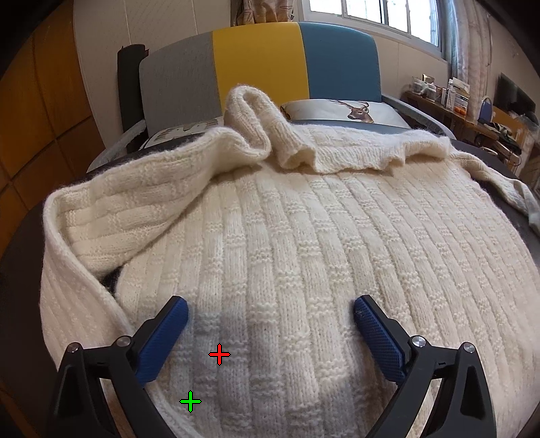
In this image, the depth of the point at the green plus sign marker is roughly 71 millimetres.
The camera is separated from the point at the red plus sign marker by 89 millimetres.
